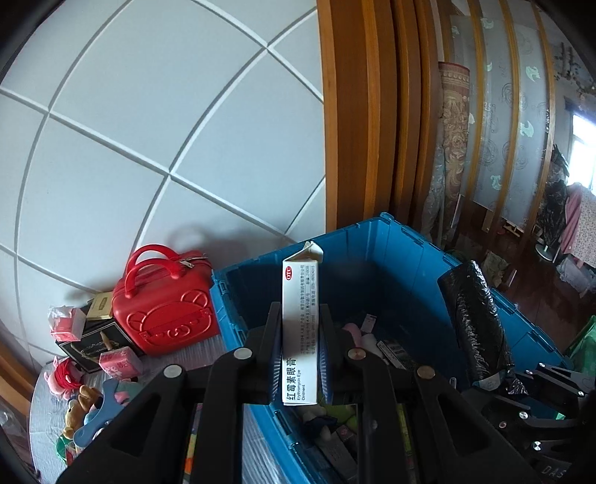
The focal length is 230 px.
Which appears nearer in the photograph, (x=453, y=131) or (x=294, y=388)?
(x=294, y=388)

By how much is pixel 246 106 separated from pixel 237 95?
0.132 ft

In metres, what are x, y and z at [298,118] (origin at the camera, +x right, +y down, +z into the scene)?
(0.004, -0.389, 0.586)

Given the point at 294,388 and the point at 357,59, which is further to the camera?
the point at 357,59

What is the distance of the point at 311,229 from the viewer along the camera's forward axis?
829mm

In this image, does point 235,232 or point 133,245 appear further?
point 235,232

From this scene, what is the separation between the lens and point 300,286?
4.74 inches

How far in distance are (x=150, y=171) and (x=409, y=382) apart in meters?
0.615

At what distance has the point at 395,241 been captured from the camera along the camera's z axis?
49.5 centimetres

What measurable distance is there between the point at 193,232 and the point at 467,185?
1407 millimetres

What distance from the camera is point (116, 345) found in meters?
0.466

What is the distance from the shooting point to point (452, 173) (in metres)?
0.869

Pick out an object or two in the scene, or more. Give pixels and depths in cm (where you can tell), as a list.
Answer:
- black box [93, 342]
- blue crate [395, 242]: 49.5 cm
- tall white ointment box [300, 320]: 11.3 cm
- red handbag [164, 309]: 47.1 cm

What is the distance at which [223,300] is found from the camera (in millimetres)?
327

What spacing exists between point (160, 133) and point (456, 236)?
1612 millimetres

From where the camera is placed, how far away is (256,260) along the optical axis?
0.423 metres

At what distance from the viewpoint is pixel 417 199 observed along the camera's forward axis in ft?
2.704

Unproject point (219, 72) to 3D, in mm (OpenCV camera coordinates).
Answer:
(-192, -444, 411)
